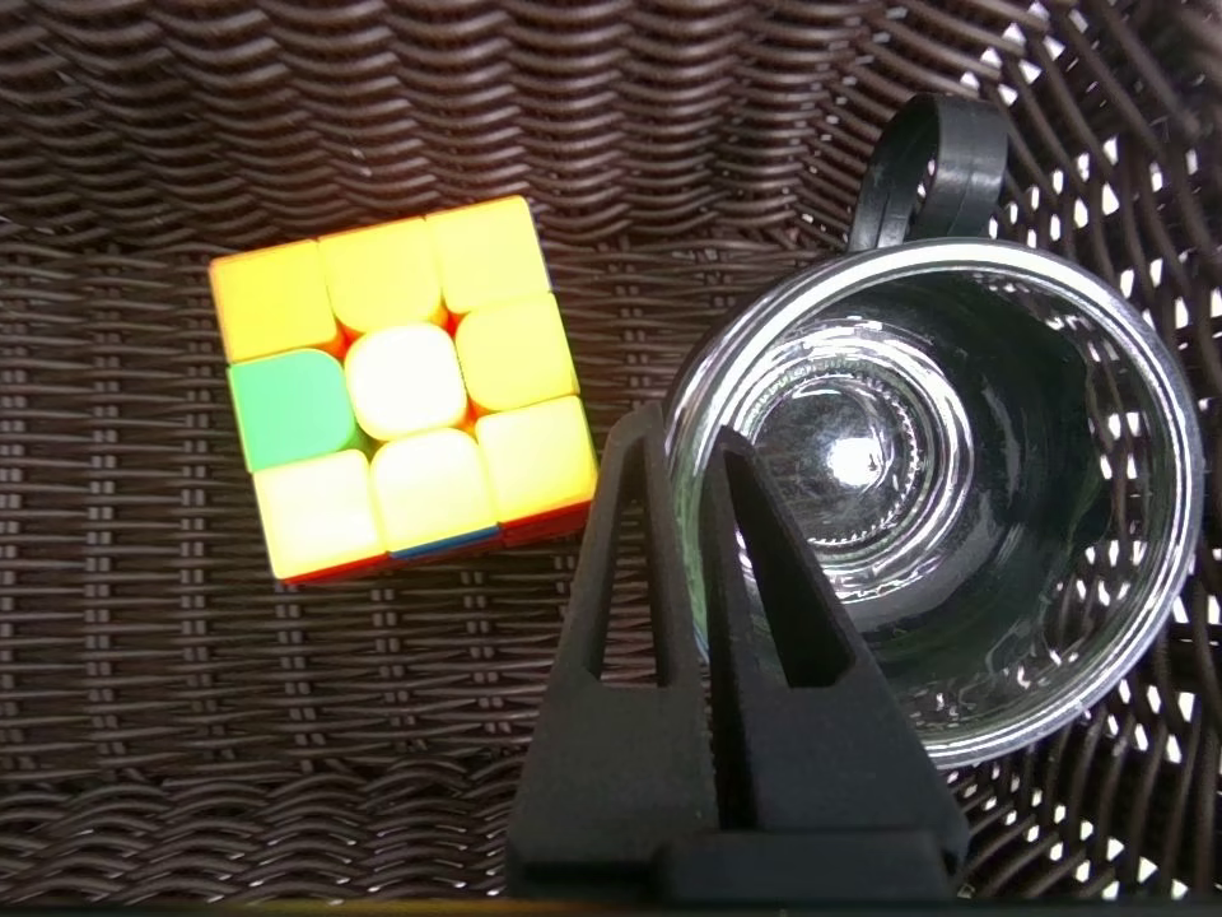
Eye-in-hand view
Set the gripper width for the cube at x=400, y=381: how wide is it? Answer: The cube at x=400, y=381: about 1.8 centimetres.
